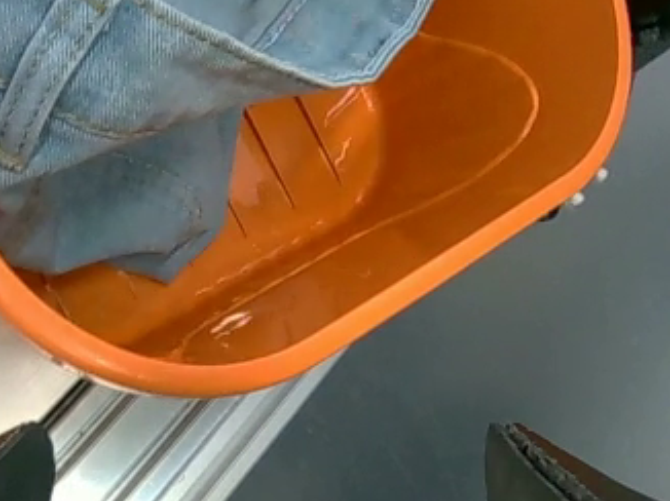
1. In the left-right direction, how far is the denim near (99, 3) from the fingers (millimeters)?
About 45 mm to the left, I think.
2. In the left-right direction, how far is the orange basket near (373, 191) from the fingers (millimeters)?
About 40 mm to the right, I think.
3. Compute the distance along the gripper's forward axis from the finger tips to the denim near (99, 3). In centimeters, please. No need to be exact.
11 cm more.
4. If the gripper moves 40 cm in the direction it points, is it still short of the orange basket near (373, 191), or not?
nope
